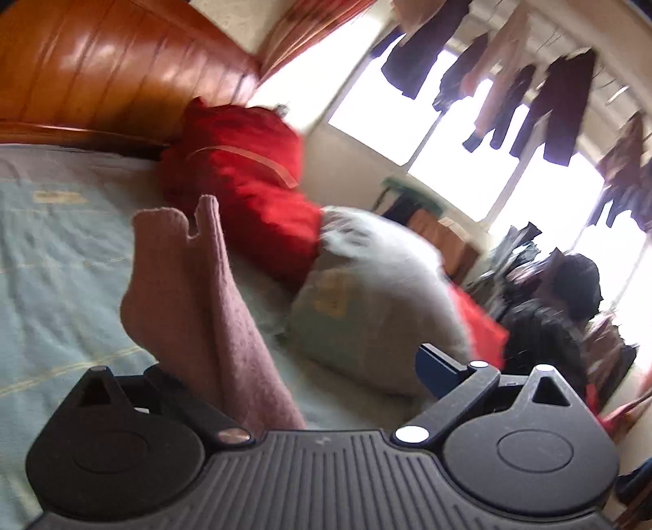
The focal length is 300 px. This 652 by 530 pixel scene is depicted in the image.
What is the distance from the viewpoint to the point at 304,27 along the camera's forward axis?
1.071 m

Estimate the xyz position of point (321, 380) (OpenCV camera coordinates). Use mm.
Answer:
(-2, 165, 458)

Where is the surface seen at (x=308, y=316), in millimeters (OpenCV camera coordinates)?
(-25, 72, 524)

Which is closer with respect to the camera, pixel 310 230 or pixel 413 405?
pixel 413 405

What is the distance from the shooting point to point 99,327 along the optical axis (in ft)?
0.885

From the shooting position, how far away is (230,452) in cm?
5.5

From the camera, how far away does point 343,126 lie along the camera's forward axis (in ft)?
7.548

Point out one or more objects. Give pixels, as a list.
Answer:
- bed (61, 245)

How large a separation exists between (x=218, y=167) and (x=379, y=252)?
439mm

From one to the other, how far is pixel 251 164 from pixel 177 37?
0.553 metres

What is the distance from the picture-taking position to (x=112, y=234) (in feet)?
1.408

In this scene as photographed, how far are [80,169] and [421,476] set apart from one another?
824mm

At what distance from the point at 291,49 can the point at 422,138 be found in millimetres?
1386

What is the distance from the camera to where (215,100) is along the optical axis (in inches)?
40.72

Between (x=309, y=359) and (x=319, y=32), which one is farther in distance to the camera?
(x=319, y=32)

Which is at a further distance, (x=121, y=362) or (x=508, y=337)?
(x=508, y=337)

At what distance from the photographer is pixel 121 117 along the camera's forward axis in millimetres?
687

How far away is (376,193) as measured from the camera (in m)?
2.264
